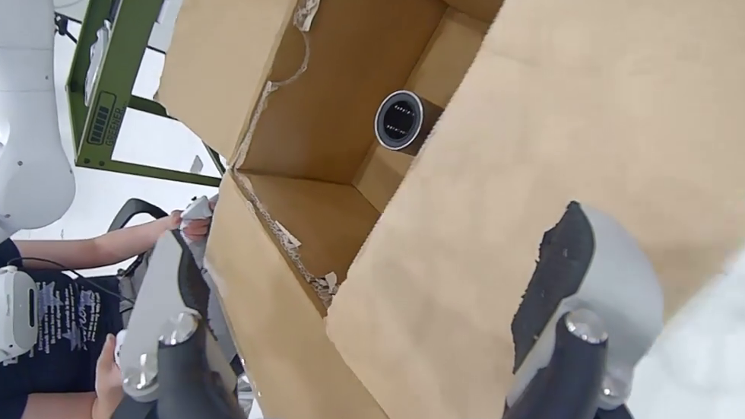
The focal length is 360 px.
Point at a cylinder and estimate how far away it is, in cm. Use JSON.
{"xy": [399, 121], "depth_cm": 32.3}
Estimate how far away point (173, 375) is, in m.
0.072
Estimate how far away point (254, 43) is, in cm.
29.8
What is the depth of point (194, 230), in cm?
76.5
